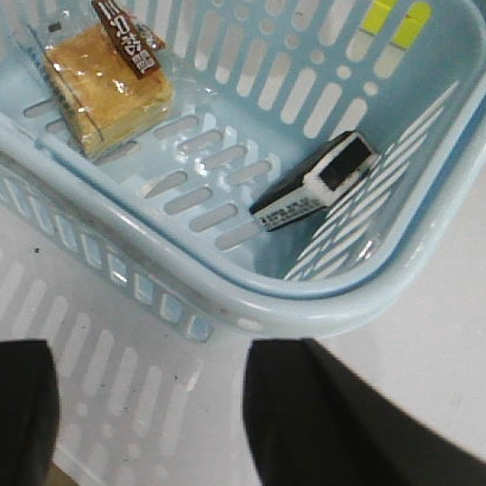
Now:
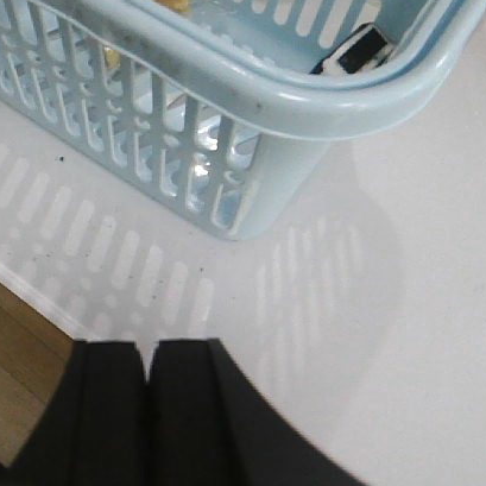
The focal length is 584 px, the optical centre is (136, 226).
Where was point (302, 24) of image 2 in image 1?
[287, 111]
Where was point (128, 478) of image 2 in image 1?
on the gripper
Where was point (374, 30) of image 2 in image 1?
[359, 139]
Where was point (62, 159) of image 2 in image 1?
[37, 251]
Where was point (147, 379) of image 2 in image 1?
on the gripper
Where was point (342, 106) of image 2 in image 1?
[310, 318]
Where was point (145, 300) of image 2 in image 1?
[117, 409]
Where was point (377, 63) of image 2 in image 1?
[360, 176]
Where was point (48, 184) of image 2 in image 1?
[21, 278]
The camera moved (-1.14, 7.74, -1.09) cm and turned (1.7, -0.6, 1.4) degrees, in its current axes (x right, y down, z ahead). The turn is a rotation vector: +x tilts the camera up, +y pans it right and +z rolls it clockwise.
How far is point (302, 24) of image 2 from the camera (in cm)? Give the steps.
In image 1: (287, 111)
Lens distortion: small
With the camera's turn undone = (287, 111) rotated by (-1.7, 0.6, -1.4) degrees = (290, 125)
Shift in y = 125 - 24 = 101 px
Pixels from centre = 125 - 226 = -101 px
Depth = (focal length * move down - pixels from centre * move ahead) / shift = (584 * 7.74 - (-101) * (-1.09)) / 101 = (4520.16 - 110.09) / 101 = 4410.07 / 101 = 43.7 cm
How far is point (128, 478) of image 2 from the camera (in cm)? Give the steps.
In image 1: it moves with the camera, so can't triangulate
Estimated depth: about 7.4 cm
